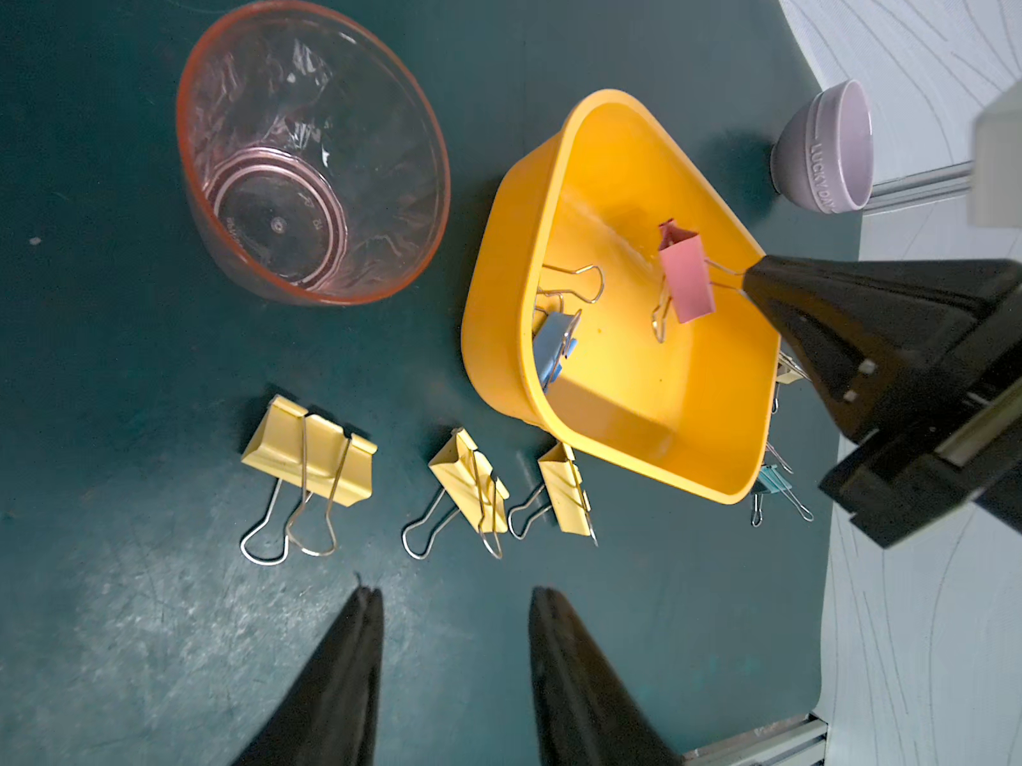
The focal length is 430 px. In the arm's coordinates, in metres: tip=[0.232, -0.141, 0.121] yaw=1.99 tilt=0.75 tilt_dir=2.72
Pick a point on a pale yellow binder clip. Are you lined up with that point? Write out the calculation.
Pale yellow binder clip: at (301, 448)
Spot straight below the gripper: (317, 500)
Gap right in the image ≈ -0.008 m
Gap up in the image ≈ 0.021 m
Image right, in the arm's axes = (cos(yaw), sin(yaw)) = (cos(1.99), sin(1.99)) = (-0.407, 0.913)
Image up, in the arm's axes = (-sin(yaw), cos(yaw)) = (-0.913, -0.407)
Move = gap right × image right + gap up × image up = -0.008 × (-0.407, 0.913) + 0.021 × (-0.913, -0.407) = (-0.016, -0.016) m
New position = tip + move = (0.232, -0.141) + (-0.016, -0.016) = (0.216, -0.157) m
Distance to move = √((-0.016)² + (-0.016)²) = 0.023 m
Lined up (within 0.02 m)? 0.023 ≥ 0.02, so no
